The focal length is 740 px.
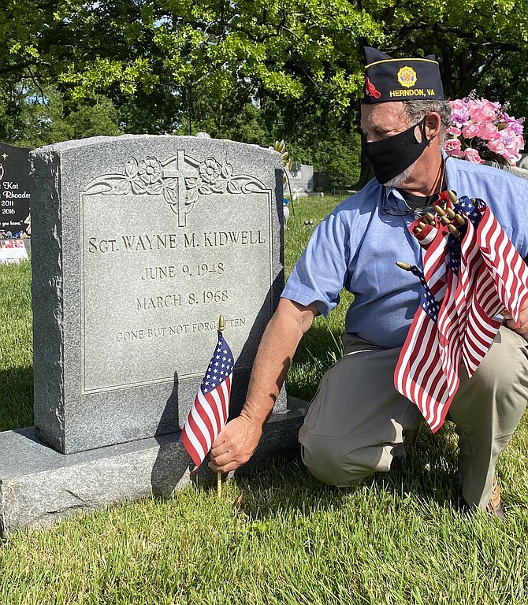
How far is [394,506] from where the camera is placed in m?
3.05

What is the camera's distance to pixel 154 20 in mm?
17703

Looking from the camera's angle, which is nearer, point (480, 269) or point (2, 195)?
point (480, 269)

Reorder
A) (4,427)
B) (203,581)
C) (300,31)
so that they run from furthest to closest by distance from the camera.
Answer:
(300,31) → (4,427) → (203,581)

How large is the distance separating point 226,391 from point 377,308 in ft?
2.48

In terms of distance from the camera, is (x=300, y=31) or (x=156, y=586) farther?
(x=300, y=31)

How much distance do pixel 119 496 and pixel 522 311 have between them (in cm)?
184

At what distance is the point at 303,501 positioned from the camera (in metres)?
3.14

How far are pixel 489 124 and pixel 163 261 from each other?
7.76 feet

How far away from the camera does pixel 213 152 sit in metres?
3.47

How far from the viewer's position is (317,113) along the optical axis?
25.7 m

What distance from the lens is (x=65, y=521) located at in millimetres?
3057

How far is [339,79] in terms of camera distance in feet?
57.7

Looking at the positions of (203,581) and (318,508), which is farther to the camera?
(318,508)

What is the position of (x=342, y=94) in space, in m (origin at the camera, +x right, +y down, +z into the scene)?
(1.89, -5.01, 17.84)

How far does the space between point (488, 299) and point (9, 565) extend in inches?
78.6

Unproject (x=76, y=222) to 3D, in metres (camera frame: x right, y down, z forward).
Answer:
(-0.79, -0.34, 3.11)

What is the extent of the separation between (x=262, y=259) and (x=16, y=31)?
17051 millimetres

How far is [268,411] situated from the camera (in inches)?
124

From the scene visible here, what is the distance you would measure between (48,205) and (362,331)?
1.47 metres

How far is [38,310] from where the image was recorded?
3332 millimetres

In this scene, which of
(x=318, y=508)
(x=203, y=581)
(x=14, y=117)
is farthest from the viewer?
(x=14, y=117)

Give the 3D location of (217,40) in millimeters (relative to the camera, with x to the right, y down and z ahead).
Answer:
(-1159, -6476, 18344)
